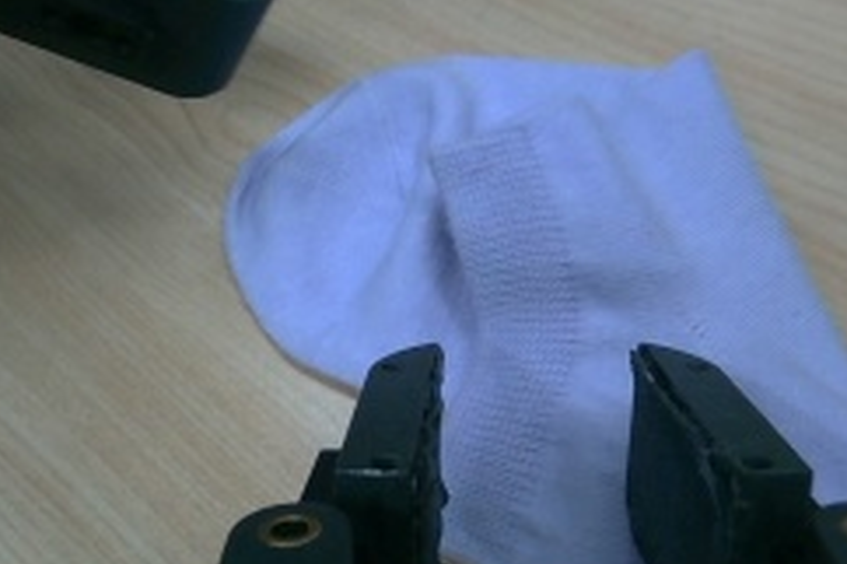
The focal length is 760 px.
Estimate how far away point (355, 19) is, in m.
0.174
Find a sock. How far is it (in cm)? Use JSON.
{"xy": [572, 197], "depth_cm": 12.2}
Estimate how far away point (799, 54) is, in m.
0.159
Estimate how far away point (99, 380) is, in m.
0.137
